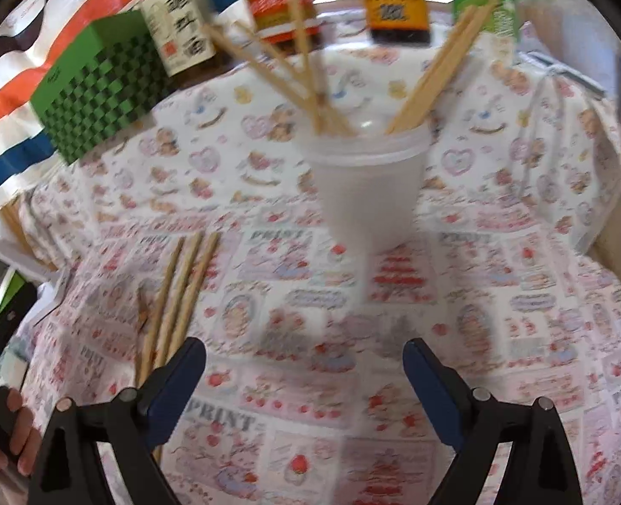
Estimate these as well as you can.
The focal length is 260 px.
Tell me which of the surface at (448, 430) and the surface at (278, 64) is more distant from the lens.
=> the surface at (278, 64)
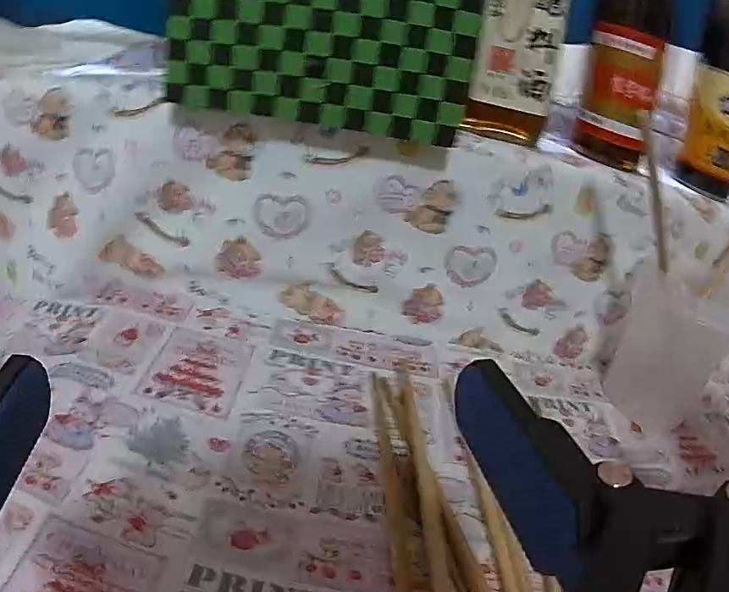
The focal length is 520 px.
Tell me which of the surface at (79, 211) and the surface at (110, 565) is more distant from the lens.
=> the surface at (79, 211)
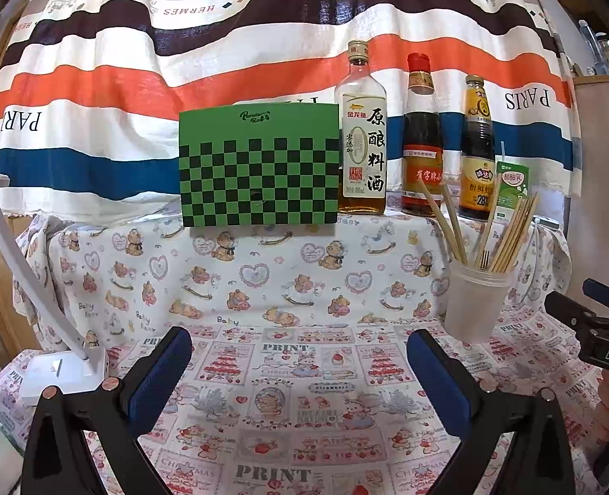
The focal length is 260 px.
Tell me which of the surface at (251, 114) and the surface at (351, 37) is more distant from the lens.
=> the surface at (351, 37)
